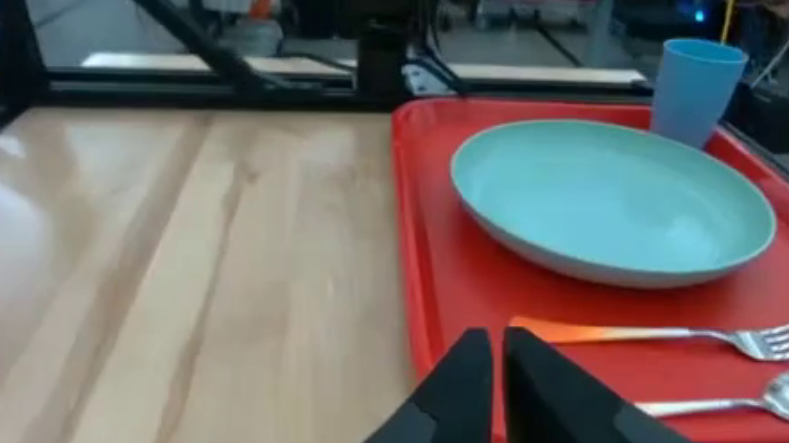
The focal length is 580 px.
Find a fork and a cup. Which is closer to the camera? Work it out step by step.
Fork: pixel (782, 343), depth ≈ 35.4 cm
Cup: pixel (703, 65), depth ≈ 52.4 cm
Compare the depths: 35.4 < 52.4
Closer to the camera: fork
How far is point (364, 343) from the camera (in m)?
0.33
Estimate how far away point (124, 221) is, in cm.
41.7
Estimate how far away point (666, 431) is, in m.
0.07
